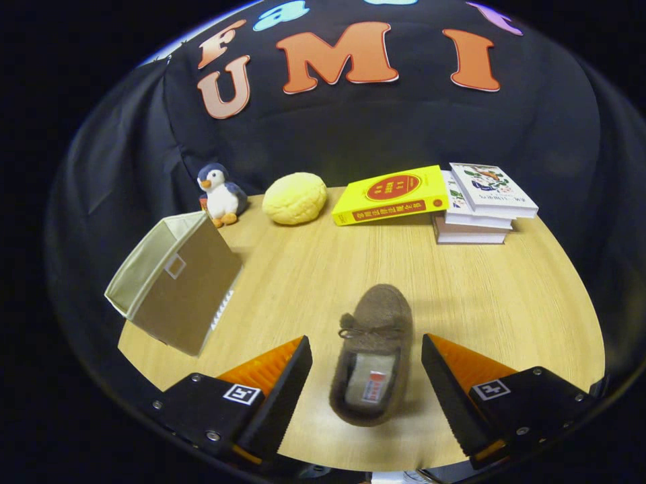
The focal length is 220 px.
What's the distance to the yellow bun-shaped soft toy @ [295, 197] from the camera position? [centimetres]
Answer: About 51.1 centimeters.
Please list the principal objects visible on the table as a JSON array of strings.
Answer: ["brown shoe", "storage box", "penguin plush", "yellow rounded soft object", "yellow book", "stack of books"]
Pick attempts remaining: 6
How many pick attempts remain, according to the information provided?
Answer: There are 6 pick attempts remaining.
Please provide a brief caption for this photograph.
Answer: Open gripper above a brown shoe
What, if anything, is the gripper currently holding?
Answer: The gripper is not holding anything.
